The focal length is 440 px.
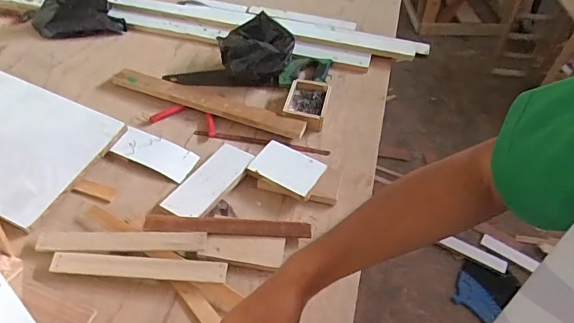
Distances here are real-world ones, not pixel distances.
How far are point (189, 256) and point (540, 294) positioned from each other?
54.8cm

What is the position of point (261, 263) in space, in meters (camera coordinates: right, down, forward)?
(-0.045, 0.178, 0.763)

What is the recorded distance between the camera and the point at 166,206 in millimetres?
815

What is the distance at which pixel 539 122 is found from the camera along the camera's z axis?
0.395 meters

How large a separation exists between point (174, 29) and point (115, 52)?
0.181m

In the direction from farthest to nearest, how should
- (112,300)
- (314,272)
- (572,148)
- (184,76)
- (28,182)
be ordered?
1. (184,76)
2. (28,182)
3. (112,300)
4. (314,272)
5. (572,148)

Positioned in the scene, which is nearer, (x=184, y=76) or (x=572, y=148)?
(x=572, y=148)

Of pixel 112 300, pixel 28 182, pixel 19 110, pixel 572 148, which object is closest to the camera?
pixel 572 148

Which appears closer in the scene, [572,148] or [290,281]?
[572,148]

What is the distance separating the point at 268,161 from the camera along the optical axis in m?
0.886

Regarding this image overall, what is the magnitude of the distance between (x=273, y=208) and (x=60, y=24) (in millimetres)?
829

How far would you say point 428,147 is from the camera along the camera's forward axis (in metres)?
2.127

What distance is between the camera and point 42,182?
826 millimetres

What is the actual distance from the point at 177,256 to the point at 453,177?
48.2 cm

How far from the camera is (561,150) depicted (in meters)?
0.353

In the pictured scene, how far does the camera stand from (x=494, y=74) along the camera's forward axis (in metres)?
2.662

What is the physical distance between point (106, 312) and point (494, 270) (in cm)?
142.5

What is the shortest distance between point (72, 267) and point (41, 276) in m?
0.056

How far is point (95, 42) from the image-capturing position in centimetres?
119.6

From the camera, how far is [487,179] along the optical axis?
1.468 ft

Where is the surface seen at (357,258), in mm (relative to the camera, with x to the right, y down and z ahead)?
(72, 99, 452)

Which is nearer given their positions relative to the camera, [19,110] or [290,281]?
[290,281]

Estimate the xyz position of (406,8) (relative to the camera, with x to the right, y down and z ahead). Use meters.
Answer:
(0.668, -0.853, 2.429)
